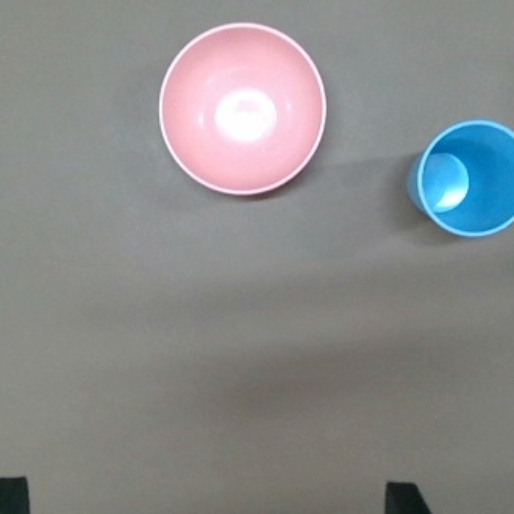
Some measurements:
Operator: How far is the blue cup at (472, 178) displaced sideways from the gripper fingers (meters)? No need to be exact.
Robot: right by 0.21
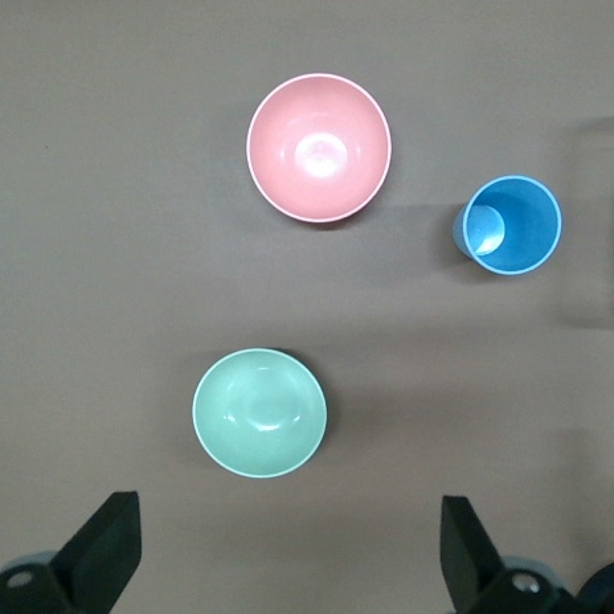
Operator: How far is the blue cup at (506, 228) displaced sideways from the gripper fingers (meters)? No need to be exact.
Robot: right by 0.20
